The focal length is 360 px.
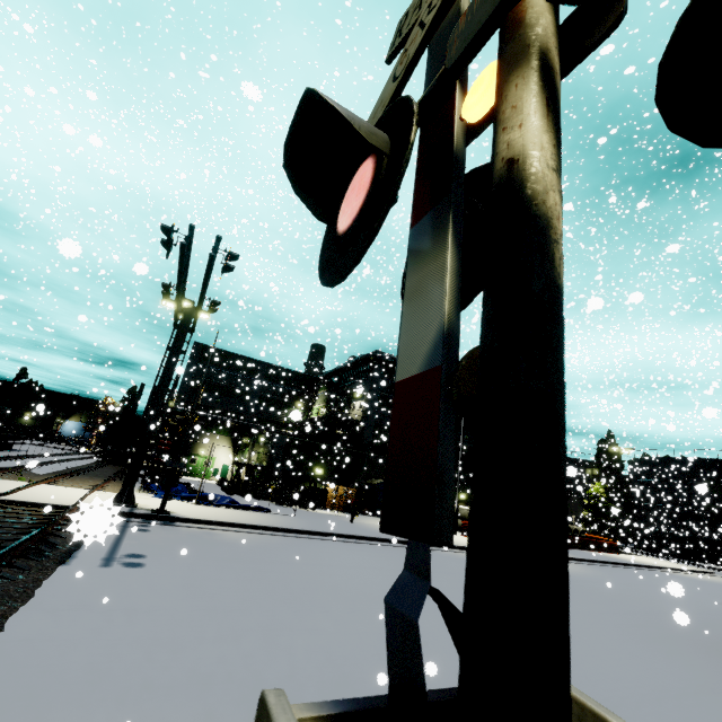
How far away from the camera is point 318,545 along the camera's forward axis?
14.4 meters

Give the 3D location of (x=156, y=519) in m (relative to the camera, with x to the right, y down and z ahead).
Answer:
(-7.64, 5.91, 13.47)

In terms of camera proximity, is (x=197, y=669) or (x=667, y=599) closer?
(x=197, y=669)

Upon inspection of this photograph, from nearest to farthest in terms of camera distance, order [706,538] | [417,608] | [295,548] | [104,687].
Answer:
[417,608]
[104,687]
[295,548]
[706,538]

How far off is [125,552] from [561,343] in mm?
11656

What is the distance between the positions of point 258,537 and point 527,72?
15671 millimetres

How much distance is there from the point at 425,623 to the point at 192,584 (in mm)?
5077

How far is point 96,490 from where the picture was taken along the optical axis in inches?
672

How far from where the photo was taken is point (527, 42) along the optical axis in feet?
3.42

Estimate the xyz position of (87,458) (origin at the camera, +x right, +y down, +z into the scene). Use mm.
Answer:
(-29720, 10601, 39219)

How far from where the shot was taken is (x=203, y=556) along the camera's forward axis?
32.8 ft

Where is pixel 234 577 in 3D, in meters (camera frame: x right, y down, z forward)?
(-3.05, 5.20, 8.69)

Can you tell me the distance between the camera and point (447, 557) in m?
16.8

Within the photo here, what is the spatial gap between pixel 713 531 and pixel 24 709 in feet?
201

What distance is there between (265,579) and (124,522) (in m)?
6.83

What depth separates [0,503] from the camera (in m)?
11.2

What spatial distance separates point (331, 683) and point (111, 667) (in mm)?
2764

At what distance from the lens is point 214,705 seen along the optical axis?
13.3 ft

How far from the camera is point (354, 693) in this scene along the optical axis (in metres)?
4.75

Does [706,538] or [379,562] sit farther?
[706,538]

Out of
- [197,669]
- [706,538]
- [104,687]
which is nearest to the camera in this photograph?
[104,687]

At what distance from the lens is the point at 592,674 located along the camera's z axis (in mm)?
6660
